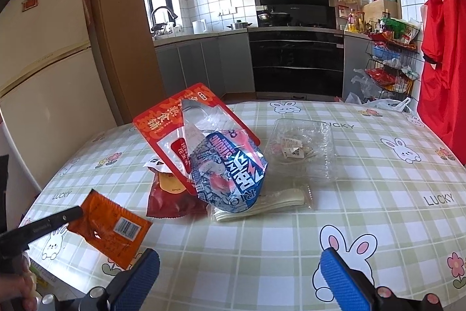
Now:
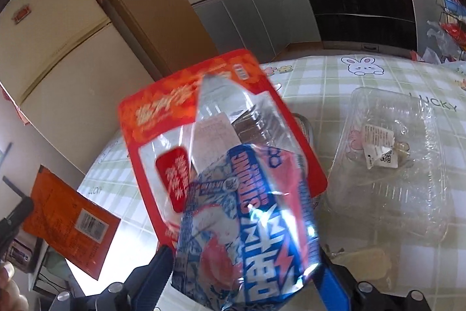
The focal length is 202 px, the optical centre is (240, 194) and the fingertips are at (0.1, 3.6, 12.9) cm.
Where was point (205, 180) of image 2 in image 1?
[197, 152]
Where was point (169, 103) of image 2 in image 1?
[168, 116]
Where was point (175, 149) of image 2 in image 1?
[179, 139]
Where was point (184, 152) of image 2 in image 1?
[184, 140]
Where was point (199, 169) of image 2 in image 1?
[191, 149]
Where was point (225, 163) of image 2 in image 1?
[206, 142]
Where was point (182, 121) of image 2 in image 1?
[178, 125]
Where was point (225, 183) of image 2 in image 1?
[209, 151]
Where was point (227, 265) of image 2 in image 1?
[225, 181]
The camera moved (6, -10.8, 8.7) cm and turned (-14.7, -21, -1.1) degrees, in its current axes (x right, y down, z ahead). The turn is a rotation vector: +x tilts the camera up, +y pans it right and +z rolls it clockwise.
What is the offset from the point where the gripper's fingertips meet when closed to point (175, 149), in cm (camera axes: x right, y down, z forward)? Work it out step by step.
Match in image 1: (179, 139)
Lens distortion: small
With the camera's turn undone = (179, 139) rotated by (14.7, 21, 1.1) degrees = (254, 81)
Disparity in x = 254 - 175 = 79 px
Pixels from centre = 254 - 240 = 14 px
Depth = (focal length * move right - pixels from centre * move ahead) / disparity = (202 * 6 - 14 * 8.7) / 79 = (1212 - 121.8) / 79 = 1090.2 / 79 = 13.8 cm
Right of the camera ≈ -4.7 cm
Down from the camera ≈ -3.3 cm
From the fingertips = (right, down, depth) - fingertips = (-4.7, -3.3, 13.8) - (0.1, 3.6, 12.9) = (-4.8, -6.9, 0.9) cm
Is that point where the fingertips would close? no
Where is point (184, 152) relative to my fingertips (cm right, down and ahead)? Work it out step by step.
Match in image 1: (184, 140)
Lens distortion: small
With the camera's turn undone = (184, 140) rotated by (14.7, 21, 1.1) degrees = (260, 81)
Disparity in x = 260 - 184 = 76 px
Pixels from centre = 260 - 240 = 20 px
Depth = (focal length * move right - pixels from centre * move ahead) / disparity = (202 * 6 - 20 * 8.7) / 76 = (1212 - 174) / 76 = 1038 / 76 = 13.7 cm
Right of the camera ≈ -4.0 cm
Down from the camera ≈ -3.0 cm
From the fingertips = (right, down, depth) - fingertips = (-4.0, -3.0, 13.7) - (0.1, 3.6, 12.9) = (-4.1, -6.6, 0.8) cm
Is that point where the fingertips would close? no
